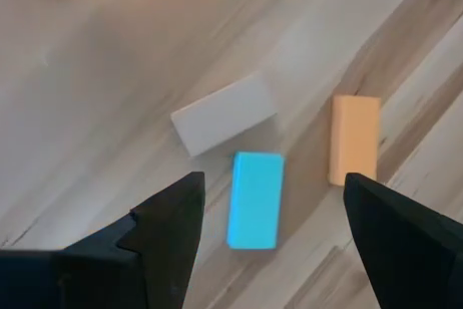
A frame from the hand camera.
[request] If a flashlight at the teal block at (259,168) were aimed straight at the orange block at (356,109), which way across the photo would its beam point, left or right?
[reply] right
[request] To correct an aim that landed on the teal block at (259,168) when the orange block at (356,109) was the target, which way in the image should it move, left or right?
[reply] right
